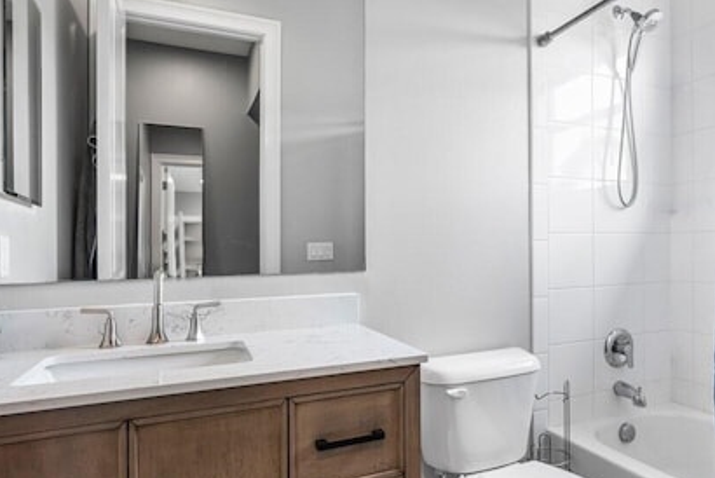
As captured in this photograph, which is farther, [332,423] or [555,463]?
[555,463]

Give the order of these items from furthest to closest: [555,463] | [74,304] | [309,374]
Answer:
[555,463] > [74,304] > [309,374]

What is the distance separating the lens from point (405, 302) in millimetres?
1817

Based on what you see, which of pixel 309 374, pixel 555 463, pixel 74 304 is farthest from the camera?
pixel 555 463

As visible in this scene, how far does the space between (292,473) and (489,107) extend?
1.38m

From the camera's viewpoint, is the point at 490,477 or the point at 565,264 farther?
the point at 565,264

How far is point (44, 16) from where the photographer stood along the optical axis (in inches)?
59.6

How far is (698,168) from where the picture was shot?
84.5 inches

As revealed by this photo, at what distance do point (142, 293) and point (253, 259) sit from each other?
0.31m

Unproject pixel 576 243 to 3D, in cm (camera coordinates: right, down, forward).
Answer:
(89, 2, 207)

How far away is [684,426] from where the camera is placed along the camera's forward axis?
83.1 inches

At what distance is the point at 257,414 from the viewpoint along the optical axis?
3.75 ft

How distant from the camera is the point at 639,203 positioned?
221 cm

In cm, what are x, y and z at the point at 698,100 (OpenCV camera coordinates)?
(148, -60, 214)

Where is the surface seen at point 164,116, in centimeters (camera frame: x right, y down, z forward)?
(-53, -35, 160)

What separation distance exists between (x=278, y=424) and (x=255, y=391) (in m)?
0.09

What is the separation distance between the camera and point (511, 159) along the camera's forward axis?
1951mm

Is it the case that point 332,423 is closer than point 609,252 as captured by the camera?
Yes

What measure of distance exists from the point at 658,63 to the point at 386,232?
1539mm

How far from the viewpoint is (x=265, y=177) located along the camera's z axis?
1700 mm

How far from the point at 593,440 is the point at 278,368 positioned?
141cm

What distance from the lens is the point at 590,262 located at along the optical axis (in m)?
2.10

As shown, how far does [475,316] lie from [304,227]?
0.69m
